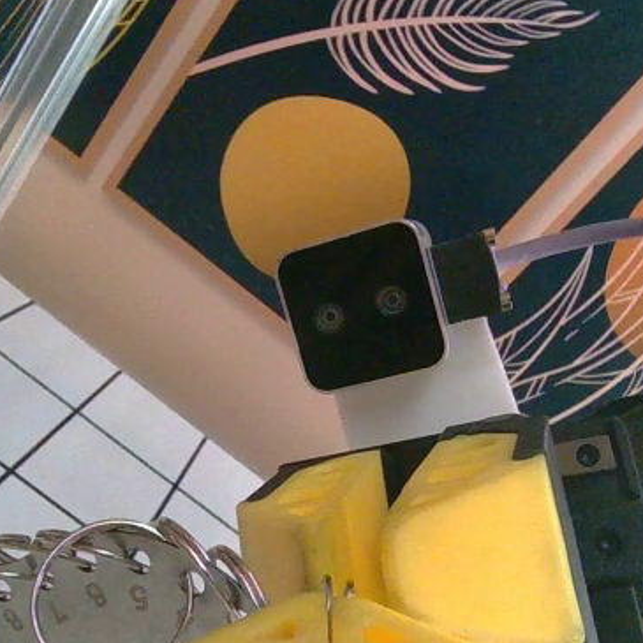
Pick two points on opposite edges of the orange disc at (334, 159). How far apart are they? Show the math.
True span ≈ 17.8 cm
Endpoints: (222, 211), (395, 132)
Span in pixels = sqrt((395 - 222)^2 + (211 - 132)^2) = 190 px
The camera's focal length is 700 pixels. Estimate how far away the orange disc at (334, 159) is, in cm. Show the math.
Depth = focal length * true span / span in pixels = 700 * 17.8 / 190 = 65.6 cm
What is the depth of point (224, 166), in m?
0.654
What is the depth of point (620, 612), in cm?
16.5
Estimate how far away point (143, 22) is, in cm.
61.4
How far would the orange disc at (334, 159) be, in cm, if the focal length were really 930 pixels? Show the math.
Depth = focal length * true span / span in pixels = 930 * 17.8 / 190 = 87.1 cm
